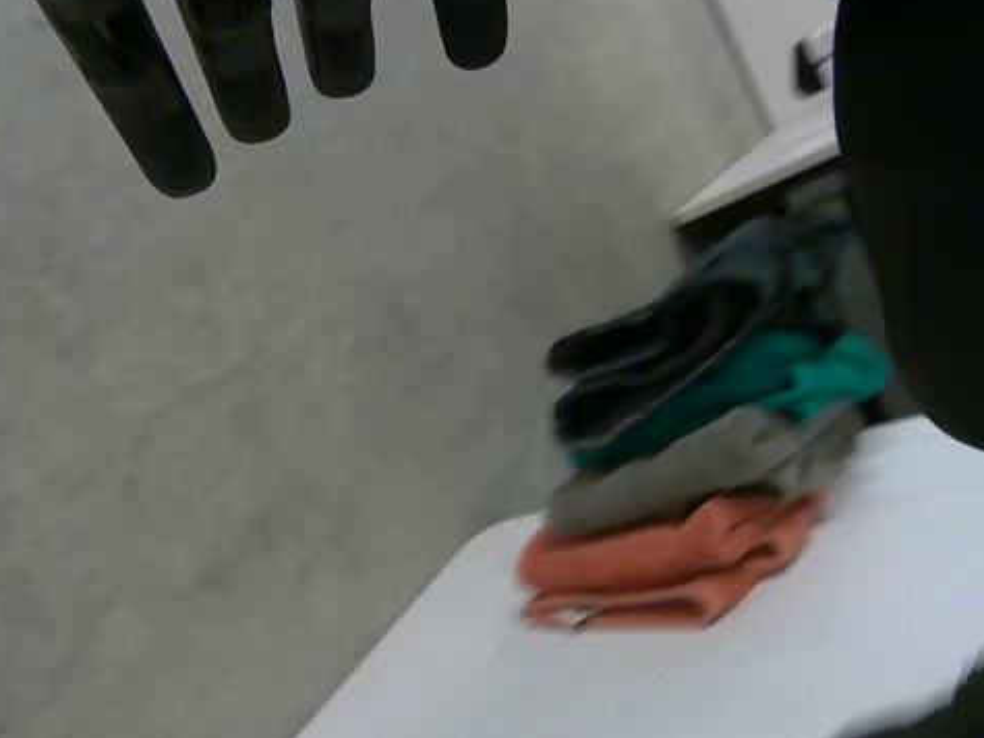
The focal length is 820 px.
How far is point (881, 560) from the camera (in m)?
0.521
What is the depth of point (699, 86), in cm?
217.3
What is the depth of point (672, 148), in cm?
186.3
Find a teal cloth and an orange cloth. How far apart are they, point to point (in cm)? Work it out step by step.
Teal cloth: pixel (798, 374), depth ≈ 55.0 cm
Orange cloth: pixel (682, 575), depth ≈ 55.8 cm
Offset across the image ≈ 15.8 cm
Depth offset = 55.8 − 55.0 = 0.8 cm
Straight-line distance = √(offset across the image² + depth offset²) = √(15.8² + 0.8²) = 15.8 cm
